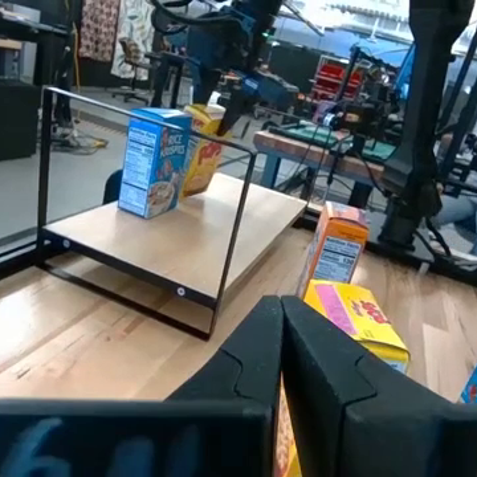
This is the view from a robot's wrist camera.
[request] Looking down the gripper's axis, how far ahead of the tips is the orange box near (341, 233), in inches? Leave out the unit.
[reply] 11.9
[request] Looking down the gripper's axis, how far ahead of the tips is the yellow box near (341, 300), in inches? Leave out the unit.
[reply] 5.2
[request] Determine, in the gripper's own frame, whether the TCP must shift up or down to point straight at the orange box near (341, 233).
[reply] down
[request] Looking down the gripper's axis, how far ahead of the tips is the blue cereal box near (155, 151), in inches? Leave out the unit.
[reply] 15.2
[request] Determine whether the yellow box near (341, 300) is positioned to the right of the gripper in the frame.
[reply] Yes.
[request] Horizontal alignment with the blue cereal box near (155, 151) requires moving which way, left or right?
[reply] left
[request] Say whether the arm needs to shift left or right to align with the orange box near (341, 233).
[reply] right
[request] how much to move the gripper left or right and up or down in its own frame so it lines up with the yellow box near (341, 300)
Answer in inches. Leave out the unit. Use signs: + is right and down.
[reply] 1.8, 2.5
